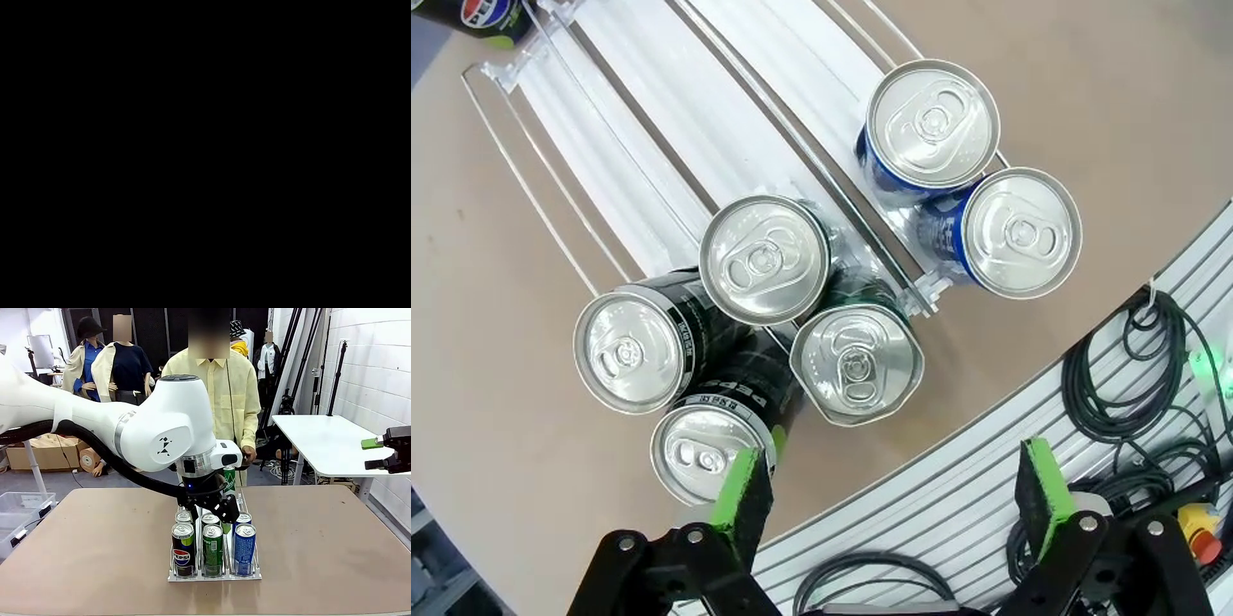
- the rack located at (x=604, y=128) depth from viewpoint: 302 millimetres.
- pixel (x=848, y=504) rearward offset from pixel (x=688, y=160): 215 millimetres.
- which farther the upright cans located at (x=764, y=261) vs pixel (x=911, y=21): Pixel (x=911, y=21).
- camera range to pixel (x=827, y=495): 352 millimetres.
- real distance pixel (x=821, y=469) to the upright cans located at (x=764, y=261): 223 millimetres.
- camera depth of pixel (x=804, y=131): 293 millimetres.
- measured distance the rack located at (x=604, y=128) to pixel (x=688, y=160): 76 millimetres.
- pixel (x=769, y=460) / pixel (x=911, y=21) distance: 295 millimetres.
